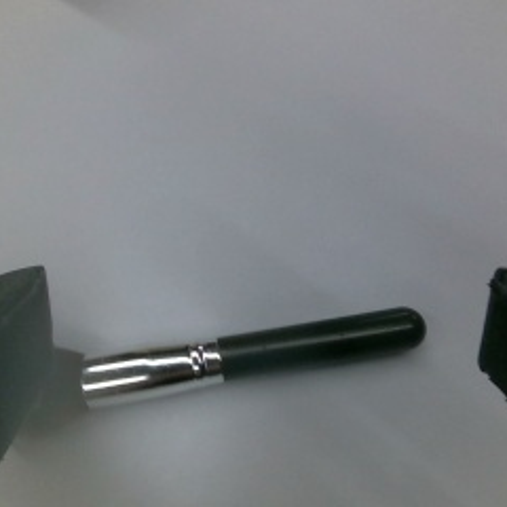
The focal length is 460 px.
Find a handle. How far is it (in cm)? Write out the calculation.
Position in the image: (336, 341)
Edge pixels: (222, 360), (422, 326)
Apparent size = √((422 − 222)² + (360 − 326)²) = 203 px
Physical size ≈ 7.6 cm
Depth = focal length × physical size ÷ apparent size = 460 × 7.6 ÷ 203 = 17.2 cm
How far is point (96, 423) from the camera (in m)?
0.18
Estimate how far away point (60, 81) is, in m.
0.26
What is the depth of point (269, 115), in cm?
23.7
